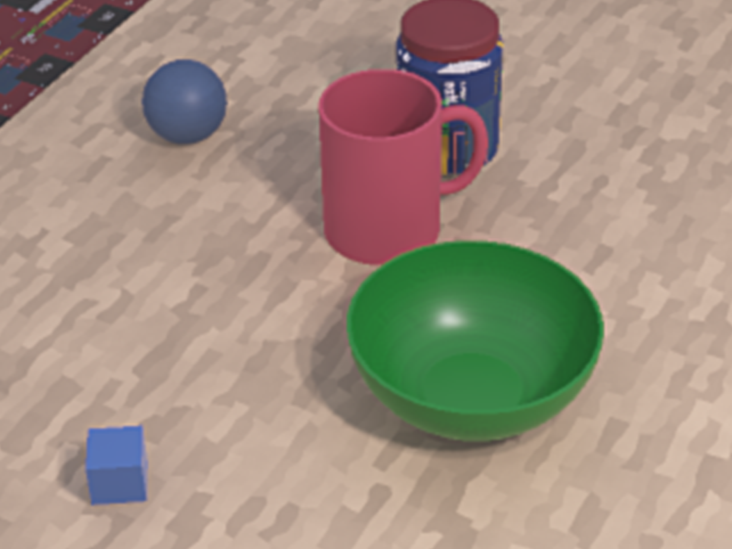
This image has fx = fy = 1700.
depth reading for the bowl near [475, 338] (cm): 114.9
est. distance the bowl near [475, 338] to the ball near [183, 101] (cm): 30.6
camera depth of the block near [117, 465] (cm): 102.8
est. distance the point at [181, 474] to the block near [117, 465] (cm): 5.3
range offset the ball near [183, 101] behind the point at [96, 472] (cm): 25.5
Euclidean distance the jar near [457, 67] to the point at [452, 317] (cm): 19.4
